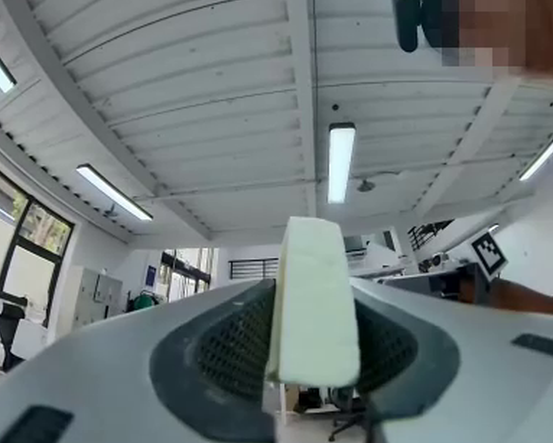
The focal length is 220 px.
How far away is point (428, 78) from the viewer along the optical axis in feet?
4.359

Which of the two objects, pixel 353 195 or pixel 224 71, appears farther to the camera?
pixel 353 195

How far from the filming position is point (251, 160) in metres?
2.333

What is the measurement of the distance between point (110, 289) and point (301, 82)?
4272 mm

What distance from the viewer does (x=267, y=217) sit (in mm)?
3624

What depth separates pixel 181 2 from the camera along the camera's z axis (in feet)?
2.874

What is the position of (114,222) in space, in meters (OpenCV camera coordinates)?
(-3.219, 0.152, 3.920)

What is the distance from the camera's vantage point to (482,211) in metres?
3.327

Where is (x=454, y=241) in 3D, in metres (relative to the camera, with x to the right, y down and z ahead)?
(4.815, 0.770, 5.011)

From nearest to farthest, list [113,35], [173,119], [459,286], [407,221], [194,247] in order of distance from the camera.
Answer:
[459,286] → [113,35] → [173,119] → [407,221] → [194,247]

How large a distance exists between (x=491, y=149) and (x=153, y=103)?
4139mm

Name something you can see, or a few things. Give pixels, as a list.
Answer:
- food (314, 305)

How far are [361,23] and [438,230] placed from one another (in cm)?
717.3

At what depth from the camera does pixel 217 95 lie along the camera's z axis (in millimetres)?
1558

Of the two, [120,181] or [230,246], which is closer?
[120,181]

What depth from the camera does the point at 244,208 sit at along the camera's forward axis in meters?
3.342

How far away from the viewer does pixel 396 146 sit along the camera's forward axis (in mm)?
2115

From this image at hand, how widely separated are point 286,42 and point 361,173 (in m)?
1.864
